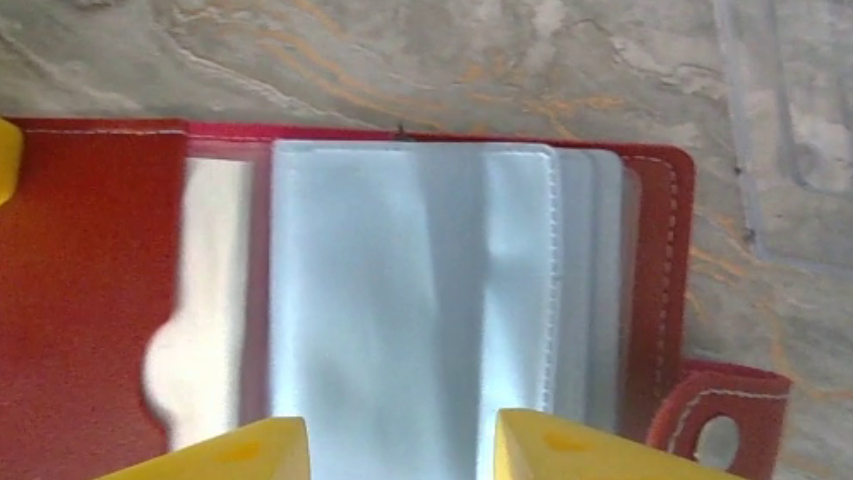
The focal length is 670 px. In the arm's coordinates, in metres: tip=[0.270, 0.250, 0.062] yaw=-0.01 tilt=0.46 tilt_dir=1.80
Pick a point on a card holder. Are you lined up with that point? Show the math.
Card holder: at (59, 285)
Spot straight below the gripper: (419, 389)
Gap right in the picture ≈ -0.077 m
Gap up in the picture ≈ 0.017 m
Picture right, in the arm's axes = (cos(yaw), sin(yaw)) = (cos(-0.01), sin(-0.01)) = (1.000, -0.010)
Picture up, in the arm's axes = (-sin(yaw), cos(yaw)) = (0.010, 1.000)
Move = gap right * picture right + gap up * picture up = -0.077 * (1.000, -0.010) + 0.017 * (0.010, 1.000) = (-0.077, 0.018) m
New position = tip + move = (0.270, 0.250) + (-0.077, 0.018) = (0.193, 0.268) m
Length of the move = sqrt((-0.077)^2 + 0.018^2) = 0.079 m
Lined up (within 0.02 m)? 0.079 >= 0.02, so no
